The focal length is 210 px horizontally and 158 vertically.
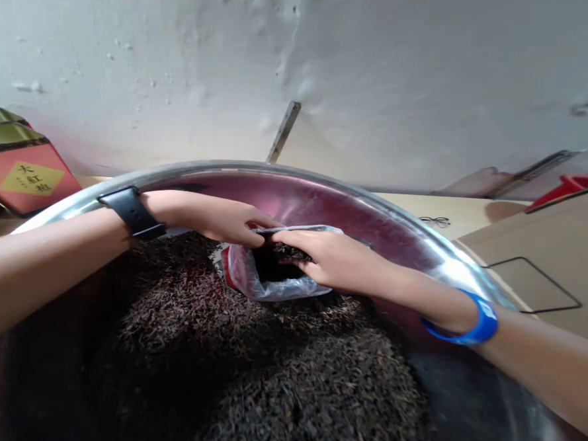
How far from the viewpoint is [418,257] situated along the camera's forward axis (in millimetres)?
407

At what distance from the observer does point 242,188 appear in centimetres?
43.1

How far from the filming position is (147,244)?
32.0 cm

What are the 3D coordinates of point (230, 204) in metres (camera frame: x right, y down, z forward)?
(-0.066, -0.022, 0.205)

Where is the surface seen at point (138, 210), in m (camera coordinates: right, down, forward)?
(-0.117, -0.010, 0.136)

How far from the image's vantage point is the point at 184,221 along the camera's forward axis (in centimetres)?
16.4

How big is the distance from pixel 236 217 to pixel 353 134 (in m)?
0.577

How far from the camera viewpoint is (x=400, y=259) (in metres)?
0.432

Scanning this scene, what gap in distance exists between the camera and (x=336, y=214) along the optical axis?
490 mm

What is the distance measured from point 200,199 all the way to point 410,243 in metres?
0.380

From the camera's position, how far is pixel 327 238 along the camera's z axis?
22.9 cm

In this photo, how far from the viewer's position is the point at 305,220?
0.518 meters

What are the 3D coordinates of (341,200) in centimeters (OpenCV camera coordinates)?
(9.3, -5.6, 46.0)

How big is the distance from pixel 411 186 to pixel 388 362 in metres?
0.876

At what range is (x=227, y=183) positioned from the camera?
0.401 m

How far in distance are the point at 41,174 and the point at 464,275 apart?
2.427 feet
